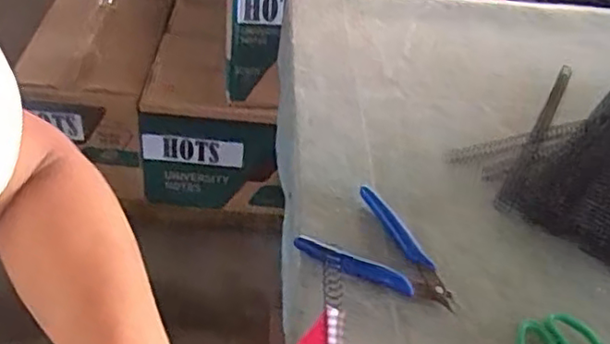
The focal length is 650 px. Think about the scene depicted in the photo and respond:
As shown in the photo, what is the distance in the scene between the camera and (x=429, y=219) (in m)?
0.54

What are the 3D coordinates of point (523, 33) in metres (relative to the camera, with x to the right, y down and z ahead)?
(0.267, -0.169, 0.796)

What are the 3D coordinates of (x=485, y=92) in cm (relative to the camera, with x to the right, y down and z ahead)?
(19.1, -8.4, 68.9)

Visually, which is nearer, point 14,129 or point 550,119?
point 14,129

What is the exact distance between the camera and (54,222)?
33.1 cm

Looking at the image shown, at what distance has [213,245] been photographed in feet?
4.97

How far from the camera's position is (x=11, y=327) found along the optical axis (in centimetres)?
100.5

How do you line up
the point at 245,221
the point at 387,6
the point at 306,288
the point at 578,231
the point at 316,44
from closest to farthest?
1. the point at 306,288
2. the point at 578,231
3. the point at 316,44
4. the point at 387,6
5. the point at 245,221

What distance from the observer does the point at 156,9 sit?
175.4 cm

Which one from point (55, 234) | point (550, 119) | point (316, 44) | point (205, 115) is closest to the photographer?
point (55, 234)

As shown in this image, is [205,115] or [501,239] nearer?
[501,239]

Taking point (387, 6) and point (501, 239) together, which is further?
point (387, 6)

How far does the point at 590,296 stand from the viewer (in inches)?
19.35

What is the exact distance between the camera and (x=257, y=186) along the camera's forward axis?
1484mm

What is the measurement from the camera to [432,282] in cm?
47.3

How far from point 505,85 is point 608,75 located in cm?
12.8

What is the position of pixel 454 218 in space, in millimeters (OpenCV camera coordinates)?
(123, 38, 537)

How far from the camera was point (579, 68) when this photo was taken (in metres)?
0.74

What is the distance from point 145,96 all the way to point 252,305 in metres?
0.51

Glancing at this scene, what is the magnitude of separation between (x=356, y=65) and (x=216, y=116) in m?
0.71

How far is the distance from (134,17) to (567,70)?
1288mm

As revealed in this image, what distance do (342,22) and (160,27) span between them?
3.406 feet

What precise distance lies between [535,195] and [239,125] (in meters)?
0.90
